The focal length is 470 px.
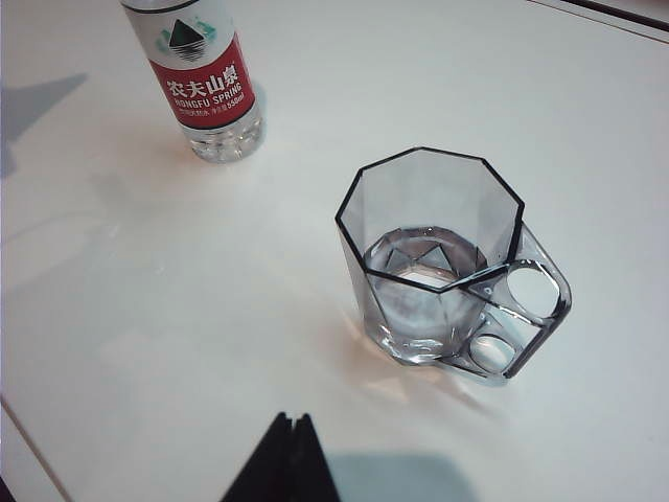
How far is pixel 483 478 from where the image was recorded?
23.8 cm

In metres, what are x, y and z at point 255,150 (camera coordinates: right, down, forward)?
(-0.068, -0.079, 0.380)

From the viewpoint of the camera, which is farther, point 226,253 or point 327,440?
point 226,253

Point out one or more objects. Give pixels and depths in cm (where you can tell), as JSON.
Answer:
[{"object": "mug", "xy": [444, 263], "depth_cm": 28.0}, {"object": "water", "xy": [423, 267]}, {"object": "table", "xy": [158, 315], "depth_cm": 30.2}]

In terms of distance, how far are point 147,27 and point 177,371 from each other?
0.654ft

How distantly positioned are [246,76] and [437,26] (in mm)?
231

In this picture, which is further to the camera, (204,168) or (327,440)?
(204,168)

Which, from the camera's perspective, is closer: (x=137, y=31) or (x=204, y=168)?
(x=137, y=31)

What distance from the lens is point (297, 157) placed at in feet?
1.230

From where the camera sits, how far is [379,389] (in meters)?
0.267

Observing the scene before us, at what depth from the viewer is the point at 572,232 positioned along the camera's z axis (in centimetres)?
31.8

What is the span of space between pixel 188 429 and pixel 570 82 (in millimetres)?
398

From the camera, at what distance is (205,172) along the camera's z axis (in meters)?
0.370

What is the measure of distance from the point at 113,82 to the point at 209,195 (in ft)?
0.586

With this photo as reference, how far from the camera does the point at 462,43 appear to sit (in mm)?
451

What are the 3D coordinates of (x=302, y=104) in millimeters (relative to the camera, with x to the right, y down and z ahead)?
(-33, -126, 411)

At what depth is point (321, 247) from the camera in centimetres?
32.5

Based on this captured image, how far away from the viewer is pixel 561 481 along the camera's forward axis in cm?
23.5
